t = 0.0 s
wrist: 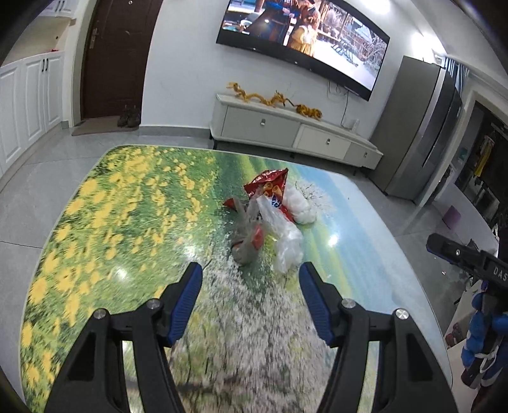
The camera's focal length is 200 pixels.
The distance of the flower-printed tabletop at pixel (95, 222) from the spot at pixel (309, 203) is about 32.9 cm.
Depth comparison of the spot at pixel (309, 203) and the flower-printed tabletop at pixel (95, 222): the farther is the spot at pixel (309, 203).
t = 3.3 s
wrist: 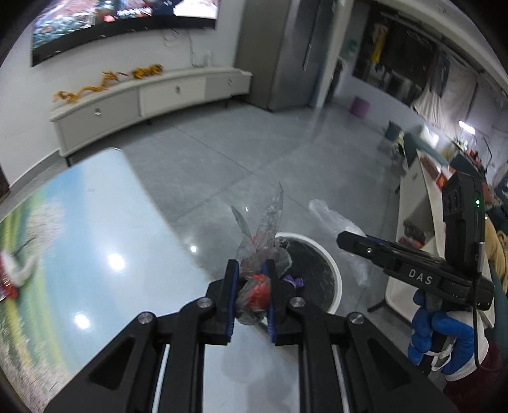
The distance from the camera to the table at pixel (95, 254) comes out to 16.7 cm.
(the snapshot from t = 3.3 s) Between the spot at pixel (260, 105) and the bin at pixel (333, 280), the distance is 190.9 cm.
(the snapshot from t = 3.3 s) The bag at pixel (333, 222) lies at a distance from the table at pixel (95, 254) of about 26.6 cm.
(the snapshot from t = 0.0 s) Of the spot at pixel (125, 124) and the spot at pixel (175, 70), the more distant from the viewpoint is the spot at pixel (125, 124).
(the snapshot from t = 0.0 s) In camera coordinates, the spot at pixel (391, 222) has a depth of 139.4 cm.
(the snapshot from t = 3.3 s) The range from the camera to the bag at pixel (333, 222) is 18.9 cm.
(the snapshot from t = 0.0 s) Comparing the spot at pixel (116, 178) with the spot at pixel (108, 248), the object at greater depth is the spot at pixel (116, 178).
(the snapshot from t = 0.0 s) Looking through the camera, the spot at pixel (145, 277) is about 16.1 cm away.
